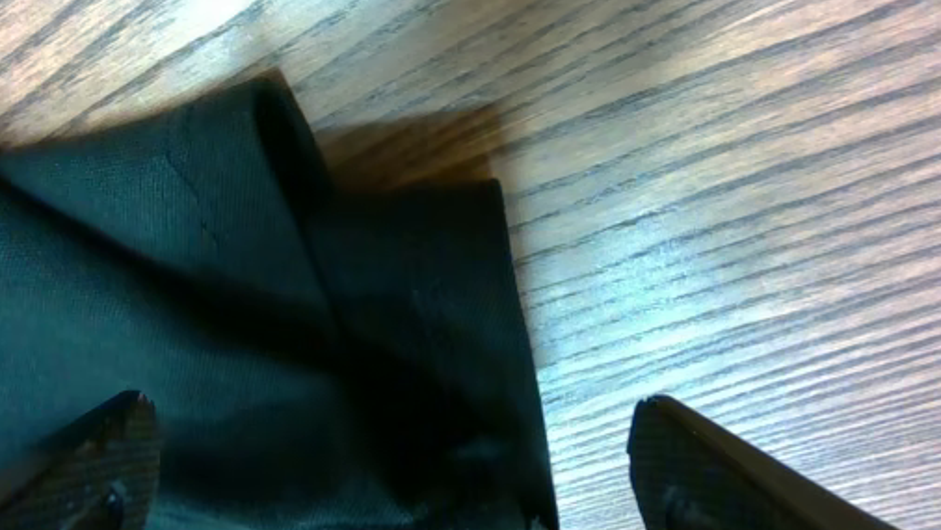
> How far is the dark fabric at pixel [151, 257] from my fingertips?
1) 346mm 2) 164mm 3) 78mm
3) 78mm
